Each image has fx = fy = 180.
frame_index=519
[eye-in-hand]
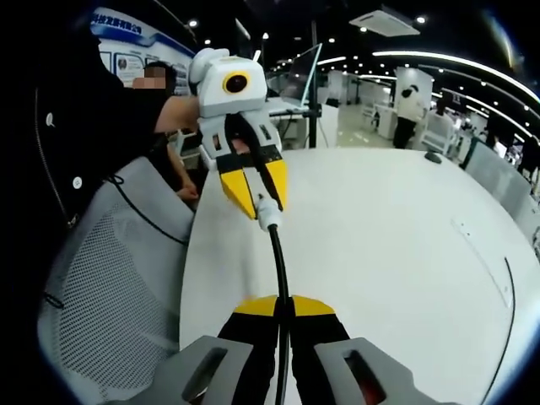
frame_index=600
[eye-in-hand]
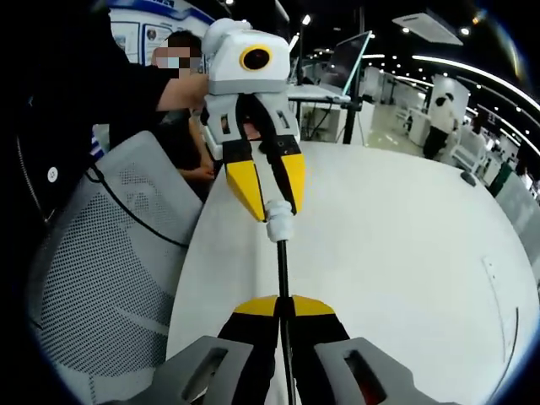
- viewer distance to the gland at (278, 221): 5 in
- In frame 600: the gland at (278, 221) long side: 1 in
